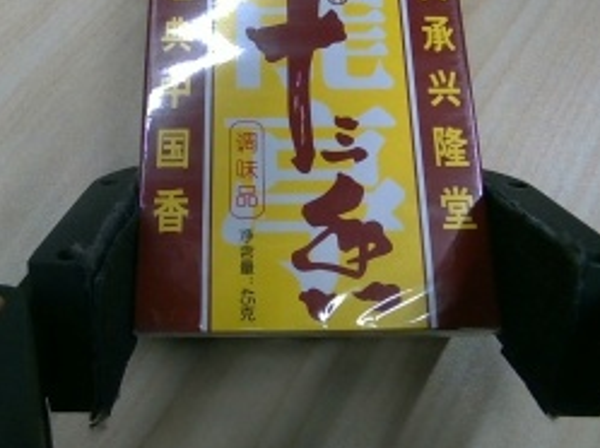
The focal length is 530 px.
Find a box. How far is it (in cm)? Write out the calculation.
Location: (314, 217)
Endpoints: (145, 108), (471, 108)
Span in the image = 471 - 145 = 326 px
True span ~ 5.2 cm
Distance from the camera = focal length * true span / span in the image = 530 * 5.2 / 326 = 8.5 cm
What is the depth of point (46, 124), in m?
0.117
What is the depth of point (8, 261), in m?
0.109
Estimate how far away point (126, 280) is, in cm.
7.4
